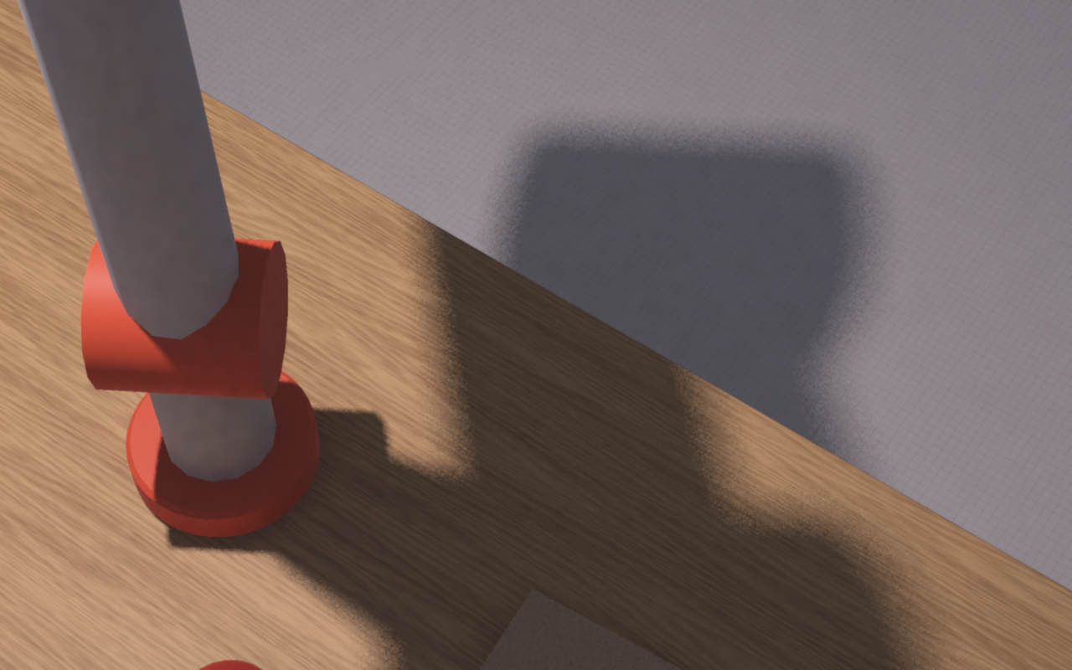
Quick check: how far is pixel [239, 435] from pixel [188, 289] (cm)? Leave out the unit. 19
i need the depth for pixel [188, 289]
(Unit: cm) Leave out the unit. 120
Work out how far pixel [619, 650] is from the camera's viewpoint. (Unit: cm) Leave out the unit. 133
